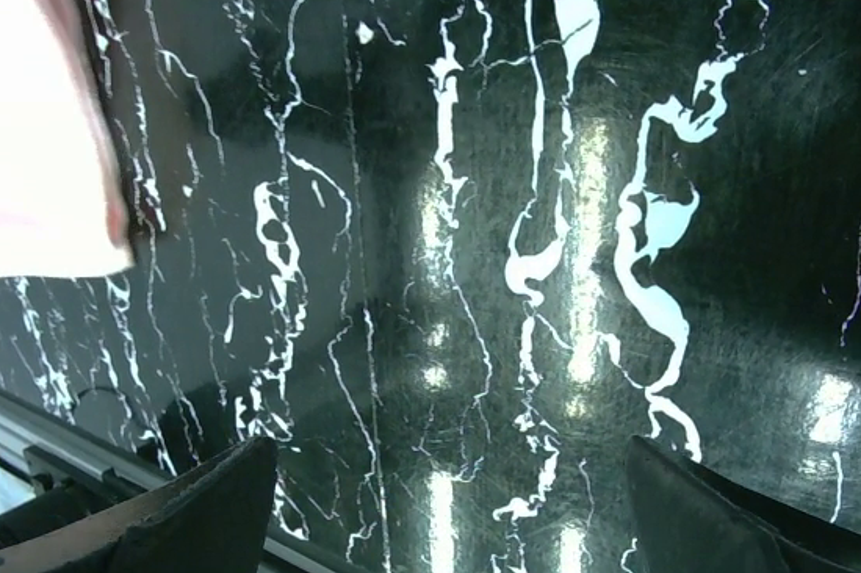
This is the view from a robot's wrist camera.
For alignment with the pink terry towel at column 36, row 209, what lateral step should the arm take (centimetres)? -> left 24
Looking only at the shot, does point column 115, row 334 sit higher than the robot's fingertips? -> Yes.
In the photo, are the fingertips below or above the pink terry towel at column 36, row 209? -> Below.
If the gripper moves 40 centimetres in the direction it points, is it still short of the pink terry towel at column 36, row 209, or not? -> No.
